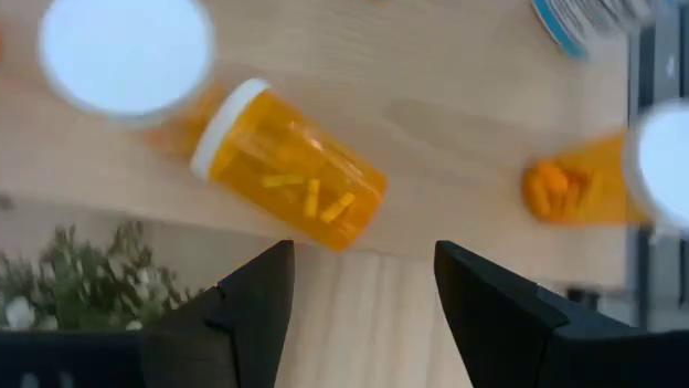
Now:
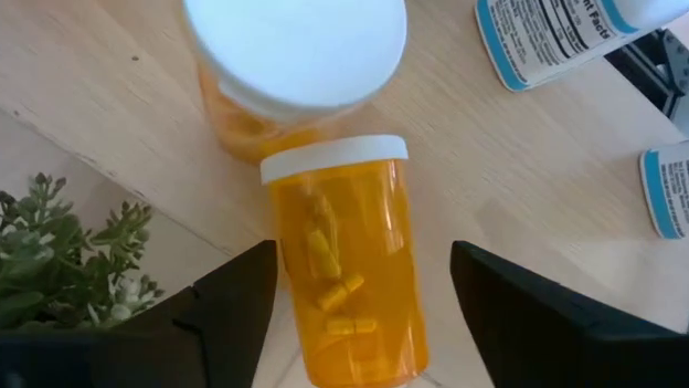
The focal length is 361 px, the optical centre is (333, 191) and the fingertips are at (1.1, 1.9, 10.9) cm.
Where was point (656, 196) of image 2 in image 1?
[550, 20]
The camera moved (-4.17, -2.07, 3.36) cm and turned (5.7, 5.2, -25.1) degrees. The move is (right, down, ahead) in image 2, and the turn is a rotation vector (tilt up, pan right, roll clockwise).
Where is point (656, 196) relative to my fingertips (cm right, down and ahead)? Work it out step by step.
In image 1: (550, 20)
Lens distortion: small
With the camera's turn undone = (550, 20) rotated by (-5.7, -5.2, 25.1) degrees = (543, 160)
Disparity in x = 543 − 656 = -113 px
Pixels from centre = 543 − 333 = 210 px
Depth = (focal length × move right − pixels from centre × move ahead) / disparity = (361 × (-4.17) − 210 × 3.36) / (-113) = (-1505.37 − 705.6) / (-113) = -2210.97 / (-113) = 19.6 cm
Right of the camera ≈ 17.8 cm
Down from the camera ≈ 0.2 cm
Offset = (right, down, depth) − fingertips = (17.8, 0.2, 19.6) − (1.1, 1.9, 10.9) = (16.7, -1.7, 8.7) cm
Between the fingers? no
